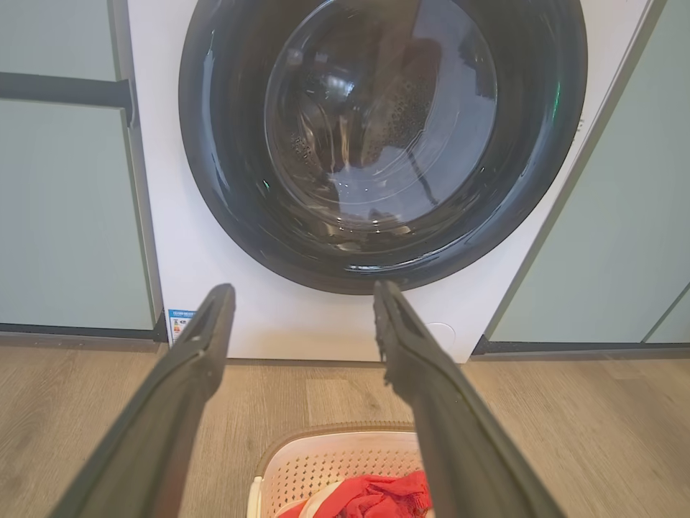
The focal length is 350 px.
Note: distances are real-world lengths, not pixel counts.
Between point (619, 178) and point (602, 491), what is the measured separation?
0.519 meters

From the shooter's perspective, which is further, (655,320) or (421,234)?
(655,320)

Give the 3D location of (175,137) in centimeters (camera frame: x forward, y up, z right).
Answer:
(41.1, 15.0, -20.9)

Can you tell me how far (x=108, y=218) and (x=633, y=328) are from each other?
1054 millimetres

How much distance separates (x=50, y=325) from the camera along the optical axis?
564 mm

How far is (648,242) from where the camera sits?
67.3 centimetres

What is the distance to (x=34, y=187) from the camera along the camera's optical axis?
16.64 inches

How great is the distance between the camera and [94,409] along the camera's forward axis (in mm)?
550

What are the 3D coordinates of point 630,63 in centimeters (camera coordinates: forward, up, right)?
(47.2, 25.8, 37.8)

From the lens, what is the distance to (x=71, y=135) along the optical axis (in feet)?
1.297

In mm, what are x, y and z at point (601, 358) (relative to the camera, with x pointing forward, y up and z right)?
(916, -246, 634)

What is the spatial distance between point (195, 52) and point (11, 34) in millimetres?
208

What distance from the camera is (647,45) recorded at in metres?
0.465

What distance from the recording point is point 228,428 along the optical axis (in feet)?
1.875

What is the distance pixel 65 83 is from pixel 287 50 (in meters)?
0.260

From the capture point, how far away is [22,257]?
478 millimetres

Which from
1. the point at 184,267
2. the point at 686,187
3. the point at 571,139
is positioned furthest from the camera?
the point at 686,187

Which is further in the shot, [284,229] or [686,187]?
[686,187]

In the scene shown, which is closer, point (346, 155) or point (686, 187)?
point (346, 155)

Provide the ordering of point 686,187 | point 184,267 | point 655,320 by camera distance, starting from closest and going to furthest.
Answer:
point 184,267 < point 686,187 < point 655,320

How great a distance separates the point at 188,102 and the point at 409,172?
307 millimetres

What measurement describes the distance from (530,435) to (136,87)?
2.755 ft

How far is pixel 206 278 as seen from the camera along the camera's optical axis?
21.17 inches
